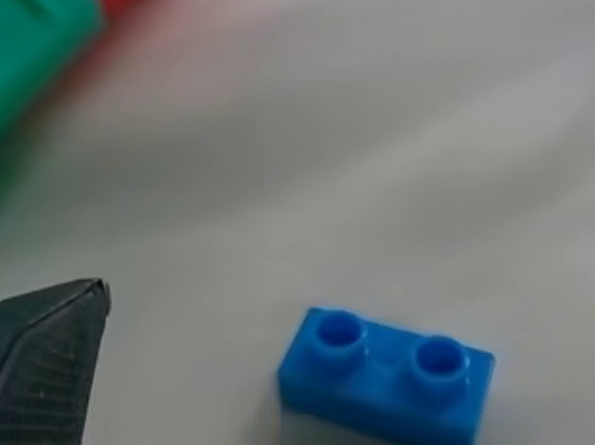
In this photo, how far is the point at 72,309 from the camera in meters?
0.087

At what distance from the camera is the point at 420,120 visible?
0.665ft

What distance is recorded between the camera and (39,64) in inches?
7.12

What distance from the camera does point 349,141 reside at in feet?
0.648

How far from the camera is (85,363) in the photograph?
9.3 cm

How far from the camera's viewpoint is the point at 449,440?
4.80 inches

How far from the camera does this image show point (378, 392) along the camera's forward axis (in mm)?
126

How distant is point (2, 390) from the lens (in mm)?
68
